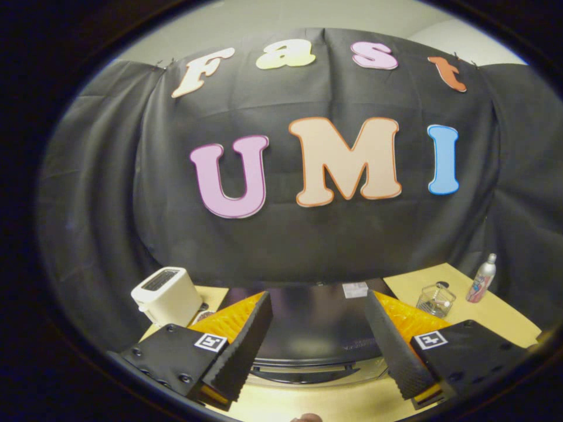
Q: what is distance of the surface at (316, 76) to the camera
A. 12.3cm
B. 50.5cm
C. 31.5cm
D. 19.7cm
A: B
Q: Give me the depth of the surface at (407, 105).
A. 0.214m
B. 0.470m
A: B
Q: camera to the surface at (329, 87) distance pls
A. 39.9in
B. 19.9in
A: B
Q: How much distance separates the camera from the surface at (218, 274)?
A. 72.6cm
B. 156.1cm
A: A
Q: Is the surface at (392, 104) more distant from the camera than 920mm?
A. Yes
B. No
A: B
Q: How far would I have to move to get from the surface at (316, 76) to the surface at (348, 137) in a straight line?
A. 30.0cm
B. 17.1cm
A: A
